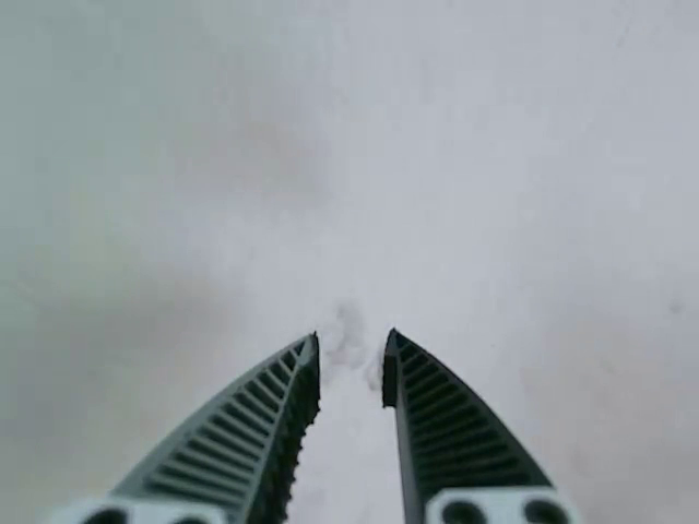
* **camera-to-point at (x=277, y=30) distance (cm):** 16.8
* **measured distance the point at (x=104, y=322) to the point at (x=194, y=357) (cm):** 3.6
* **estimated depth of the point at (x=104, y=322) (cm):** 18.9
* **nearer item, the point at (x=620, y=355) vs the point at (x=573, y=46):** point at (x=573, y=46)
* **depth at the point at (x=484, y=316) (cm):** 19.6
* **the point at (x=436, y=388) distance to camera (cm):** 10.7
* **Euclidean distance the point at (x=436, y=388) to the point at (x=277, y=30) (cm):** 12.8
* **the point at (x=194, y=357) z distance from camera (cm):** 19.4
